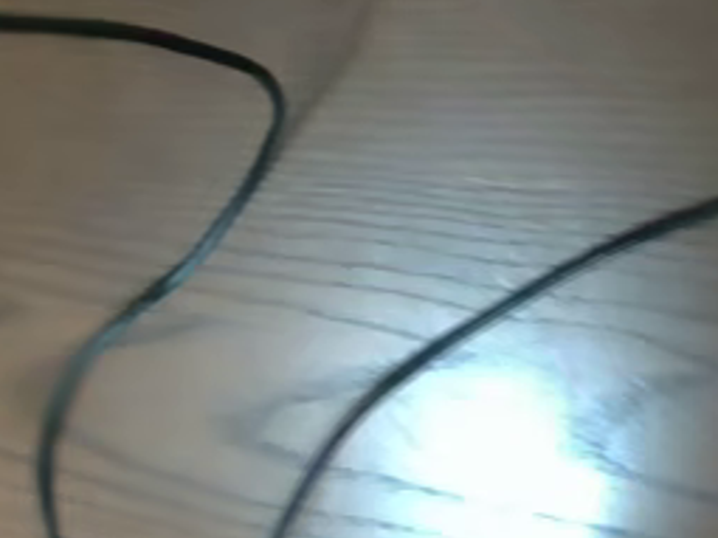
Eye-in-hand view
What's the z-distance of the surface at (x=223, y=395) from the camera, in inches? approximately 14.8 in
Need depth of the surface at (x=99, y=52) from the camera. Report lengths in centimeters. approximately 35.1 cm
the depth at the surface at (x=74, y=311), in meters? approximately 0.388 m
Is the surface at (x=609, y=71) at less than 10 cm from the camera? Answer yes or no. no
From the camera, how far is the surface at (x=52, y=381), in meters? approximately 0.402 m
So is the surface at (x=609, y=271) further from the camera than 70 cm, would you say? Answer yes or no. no
